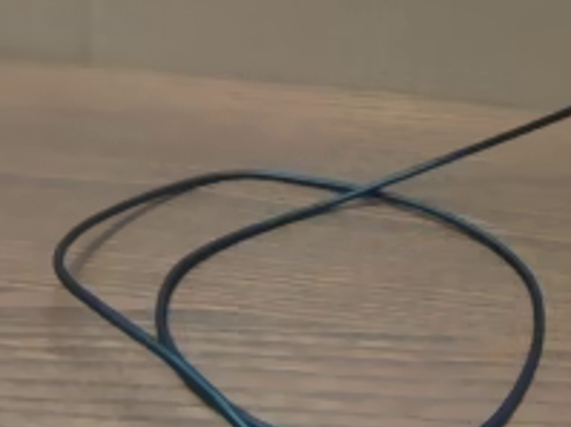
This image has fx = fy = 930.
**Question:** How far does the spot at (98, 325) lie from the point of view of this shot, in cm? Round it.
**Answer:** around 40 cm

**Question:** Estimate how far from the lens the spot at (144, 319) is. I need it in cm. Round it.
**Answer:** around 41 cm

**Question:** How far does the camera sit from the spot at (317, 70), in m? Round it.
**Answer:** around 0.63 m

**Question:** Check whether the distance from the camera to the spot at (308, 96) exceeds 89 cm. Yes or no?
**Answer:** no

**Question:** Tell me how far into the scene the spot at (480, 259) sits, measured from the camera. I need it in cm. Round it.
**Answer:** around 46 cm

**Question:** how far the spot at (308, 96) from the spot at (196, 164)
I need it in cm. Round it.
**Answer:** around 12 cm

